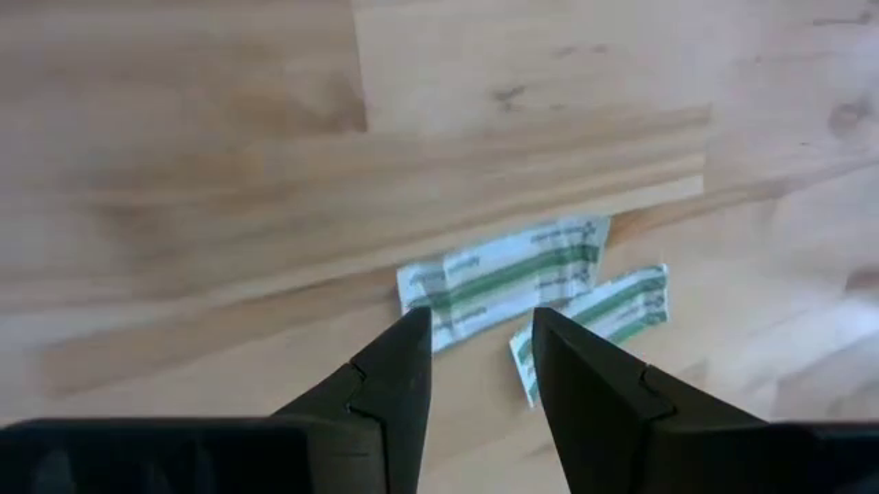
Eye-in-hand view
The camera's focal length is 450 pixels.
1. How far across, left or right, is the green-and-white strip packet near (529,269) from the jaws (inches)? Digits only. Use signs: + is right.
+0.9
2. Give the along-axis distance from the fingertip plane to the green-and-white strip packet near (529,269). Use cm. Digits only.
6.5
